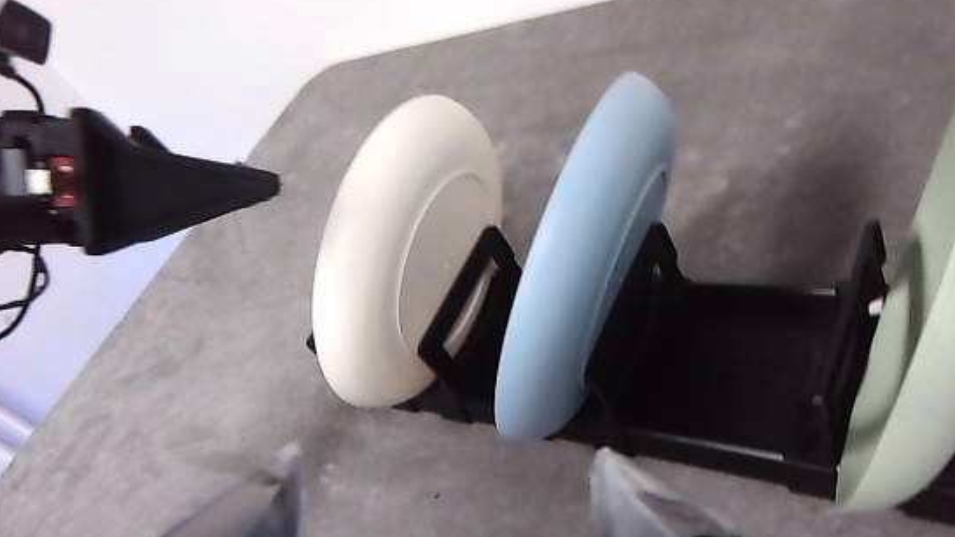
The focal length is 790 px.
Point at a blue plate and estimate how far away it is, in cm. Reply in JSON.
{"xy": [609, 191], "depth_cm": 32.8}
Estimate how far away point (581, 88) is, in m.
0.71
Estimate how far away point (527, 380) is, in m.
0.35
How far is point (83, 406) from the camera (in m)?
0.83
